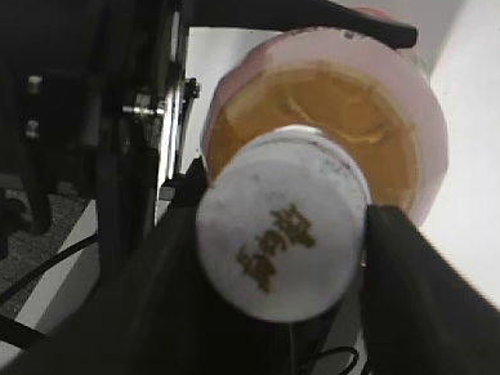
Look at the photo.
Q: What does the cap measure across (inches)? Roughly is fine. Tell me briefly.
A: Best guess: 1 in.
